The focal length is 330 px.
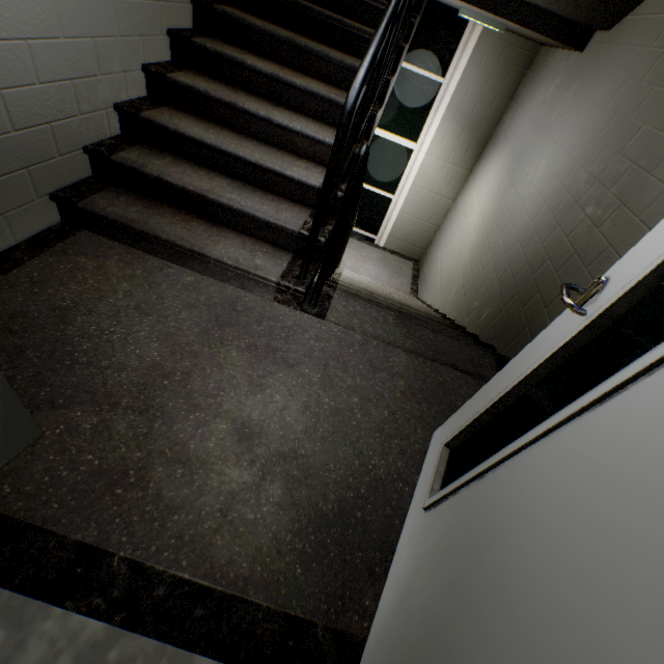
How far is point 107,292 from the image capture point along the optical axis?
1.71 m

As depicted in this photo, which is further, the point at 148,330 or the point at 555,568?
the point at 148,330

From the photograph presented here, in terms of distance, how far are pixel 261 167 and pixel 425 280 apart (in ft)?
13.0

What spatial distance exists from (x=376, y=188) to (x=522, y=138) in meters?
2.68

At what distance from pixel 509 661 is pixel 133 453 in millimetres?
1252

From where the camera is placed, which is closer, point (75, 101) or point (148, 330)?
point (148, 330)

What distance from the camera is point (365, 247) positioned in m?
6.29

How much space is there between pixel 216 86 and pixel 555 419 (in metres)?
2.70

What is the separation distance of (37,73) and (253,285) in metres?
1.37

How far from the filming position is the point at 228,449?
135cm

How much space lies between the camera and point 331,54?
2.34 metres

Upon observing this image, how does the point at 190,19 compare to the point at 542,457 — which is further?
the point at 190,19

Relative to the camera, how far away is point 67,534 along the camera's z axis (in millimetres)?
1039

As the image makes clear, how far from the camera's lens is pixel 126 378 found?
1.43 meters

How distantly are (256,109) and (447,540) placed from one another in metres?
2.51

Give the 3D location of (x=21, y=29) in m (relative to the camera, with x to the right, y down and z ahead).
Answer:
(-1.34, -1.30, 1.43)

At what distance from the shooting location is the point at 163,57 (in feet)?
7.44

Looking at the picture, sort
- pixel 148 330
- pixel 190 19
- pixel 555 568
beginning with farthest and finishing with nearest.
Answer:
1. pixel 190 19
2. pixel 148 330
3. pixel 555 568

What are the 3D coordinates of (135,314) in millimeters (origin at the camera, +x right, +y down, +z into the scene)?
(-986, -86, 1665)

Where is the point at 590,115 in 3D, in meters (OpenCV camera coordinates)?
(1.97, -1.64, 2.52)

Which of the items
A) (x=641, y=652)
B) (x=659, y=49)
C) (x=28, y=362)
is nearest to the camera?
(x=641, y=652)

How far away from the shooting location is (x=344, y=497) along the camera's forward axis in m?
1.35

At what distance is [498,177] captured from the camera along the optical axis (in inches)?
156
